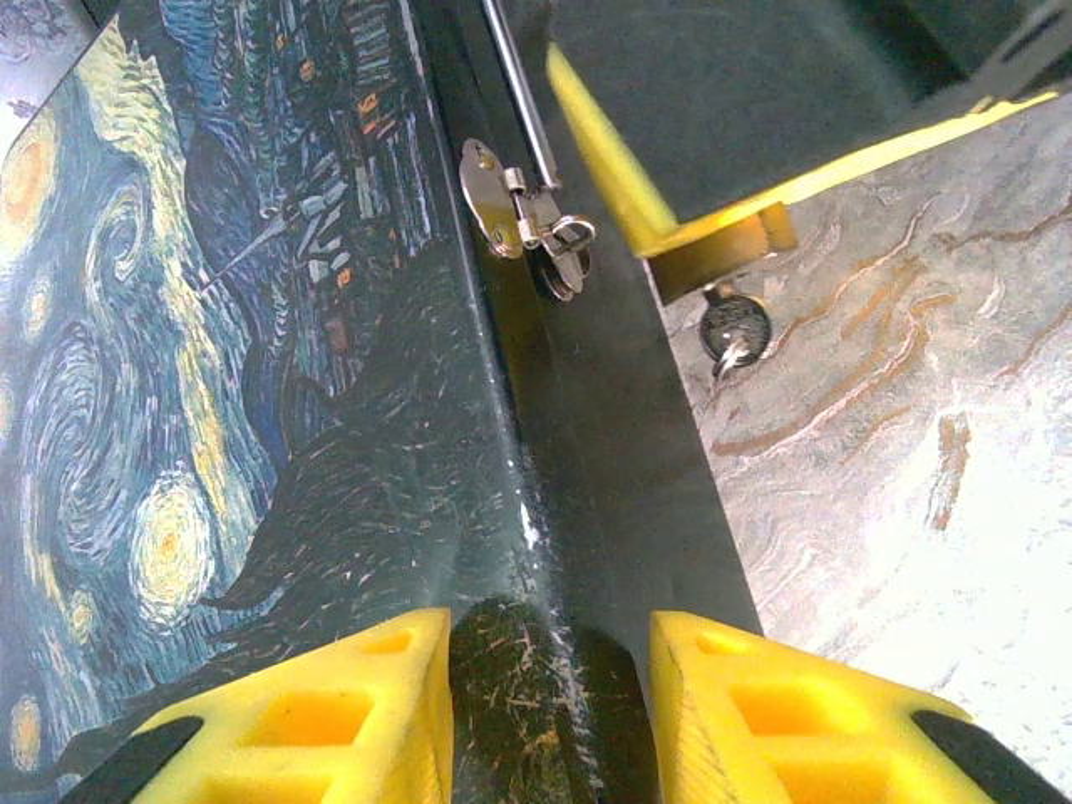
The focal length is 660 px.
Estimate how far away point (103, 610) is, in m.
0.140
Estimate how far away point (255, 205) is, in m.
0.121
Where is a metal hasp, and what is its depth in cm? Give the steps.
Position in the image: (520, 218)
Edge pixels: (496, 255), (543, 187)
Size in the image = √((543 - 496)² + (255 - 187)²) = 83 px
Actual size ≈ 1.1 cm
Depth = focal length × actual size / size in the image = 660 × 1.1 / 83 = 8.7 cm
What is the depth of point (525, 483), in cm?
8.3
